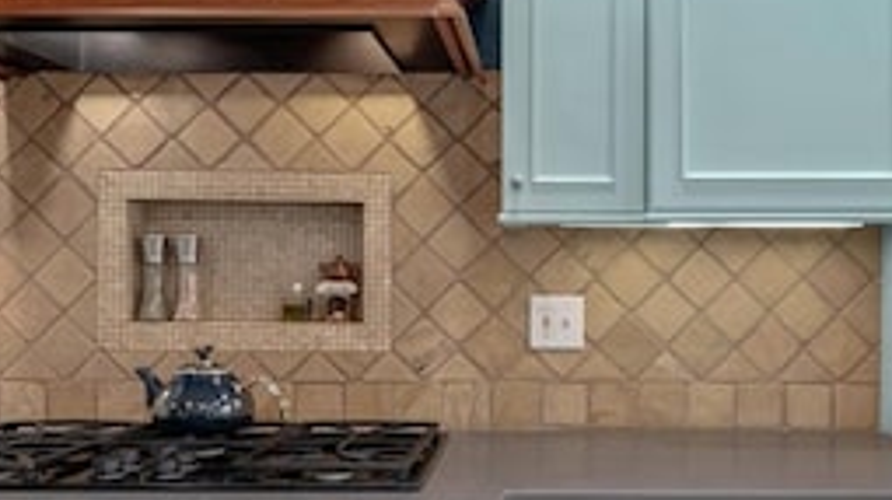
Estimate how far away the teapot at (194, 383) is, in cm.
255.9
